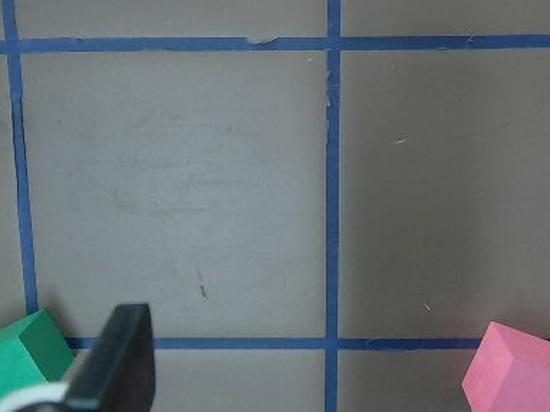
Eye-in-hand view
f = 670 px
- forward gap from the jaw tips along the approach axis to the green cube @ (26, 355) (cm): 28.8
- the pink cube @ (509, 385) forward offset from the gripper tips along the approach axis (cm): 27.9
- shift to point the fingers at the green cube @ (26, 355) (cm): 21.7 to the left and 17.0 down
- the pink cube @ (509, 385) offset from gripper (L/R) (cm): 12.4 to the right
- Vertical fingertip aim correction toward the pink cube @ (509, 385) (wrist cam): down
